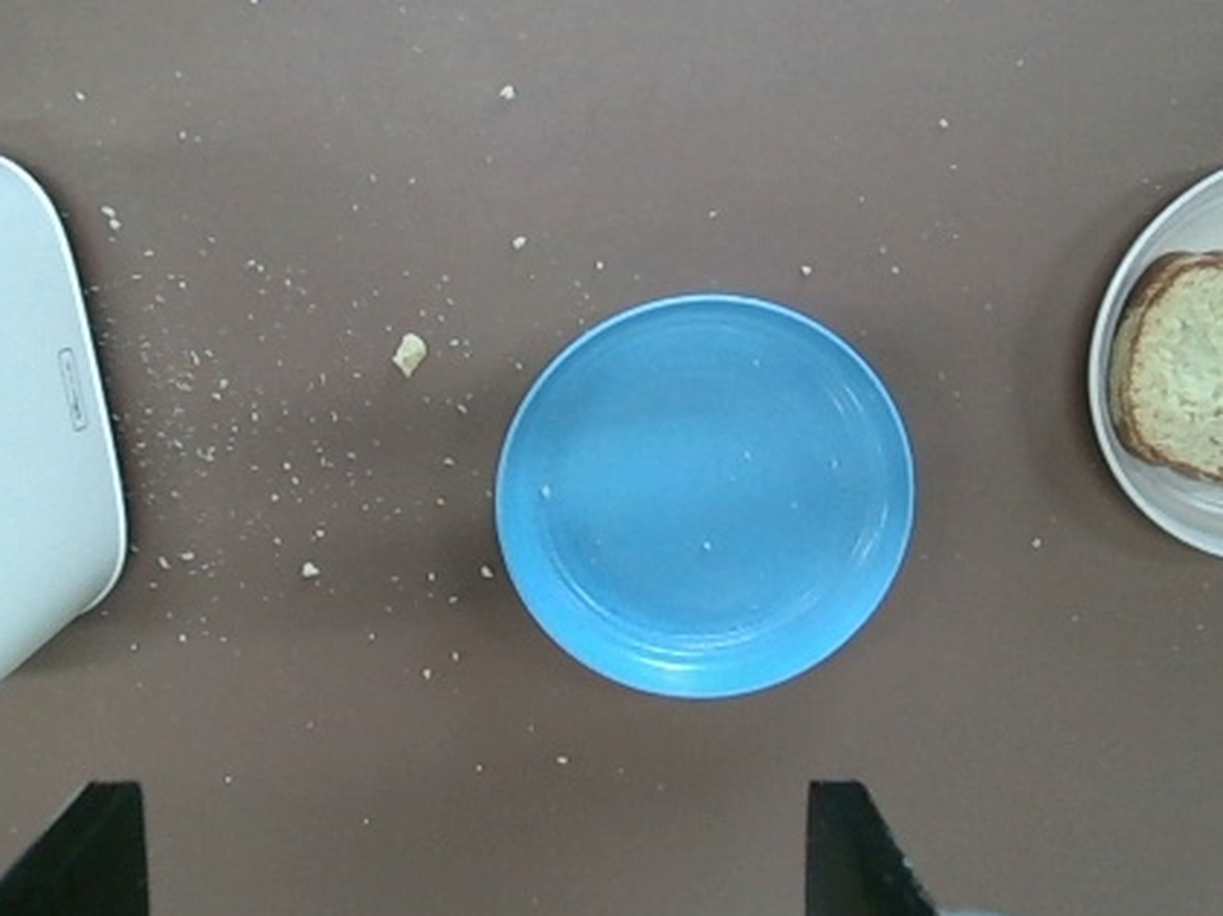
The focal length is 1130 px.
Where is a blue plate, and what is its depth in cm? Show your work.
Position in the image: (705, 476)
Edges: (497, 497), (911, 497)
Apparent span = 911 - 497 = 414 px
Actual span ~ 19.6 cm
Distance = focal length * actual span / apparent span = 1130 * 19.6 / 414 = 53.5 cm
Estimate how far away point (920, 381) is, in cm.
54.2
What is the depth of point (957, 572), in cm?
55.9
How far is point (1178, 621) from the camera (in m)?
0.563
